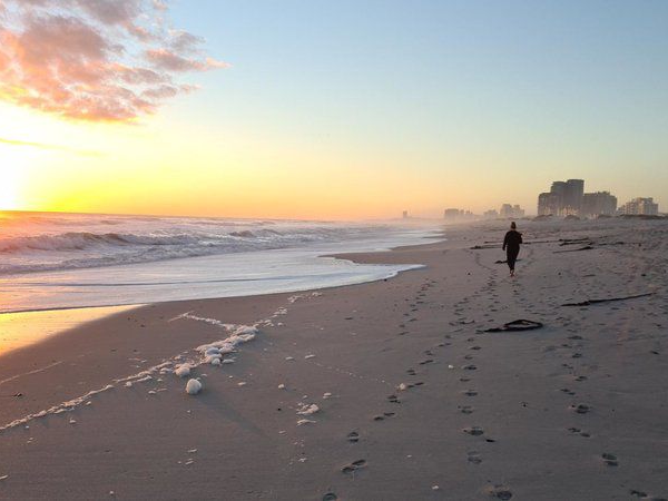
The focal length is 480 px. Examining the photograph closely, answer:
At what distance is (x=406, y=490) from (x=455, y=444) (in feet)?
2.88

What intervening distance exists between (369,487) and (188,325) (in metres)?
6.51

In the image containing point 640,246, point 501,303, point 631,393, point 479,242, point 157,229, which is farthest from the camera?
point 157,229

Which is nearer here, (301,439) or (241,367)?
(301,439)

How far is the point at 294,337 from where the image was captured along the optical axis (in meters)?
8.30

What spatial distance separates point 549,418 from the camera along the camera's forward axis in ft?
15.7

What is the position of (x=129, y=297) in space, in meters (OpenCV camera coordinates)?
(-5.69, 1.32, 12.98)

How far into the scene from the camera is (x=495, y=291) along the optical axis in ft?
41.6

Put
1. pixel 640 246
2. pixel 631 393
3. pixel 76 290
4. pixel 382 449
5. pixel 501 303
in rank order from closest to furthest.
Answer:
pixel 382 449, pixel 631 393, pixel 501 303, pixel 76 290, pixel 640 246

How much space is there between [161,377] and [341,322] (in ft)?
13.4

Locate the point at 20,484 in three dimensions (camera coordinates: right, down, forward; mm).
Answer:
(-2502, 1873, 3656)

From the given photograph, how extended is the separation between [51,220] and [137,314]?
254ft

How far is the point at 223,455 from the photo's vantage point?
13.6ft

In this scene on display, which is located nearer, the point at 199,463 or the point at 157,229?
the point at 199,463

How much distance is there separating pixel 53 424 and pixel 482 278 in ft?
42.7

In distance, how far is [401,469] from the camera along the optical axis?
3.88 metres

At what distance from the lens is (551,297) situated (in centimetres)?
1110

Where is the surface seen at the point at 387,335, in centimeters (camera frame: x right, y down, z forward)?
(90, 145, 830)

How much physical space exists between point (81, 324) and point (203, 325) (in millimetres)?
2620

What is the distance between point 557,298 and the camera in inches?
429

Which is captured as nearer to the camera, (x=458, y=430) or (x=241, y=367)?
(x=458, y=430)

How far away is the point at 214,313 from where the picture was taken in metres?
10.5

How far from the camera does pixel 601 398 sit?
17.2ft
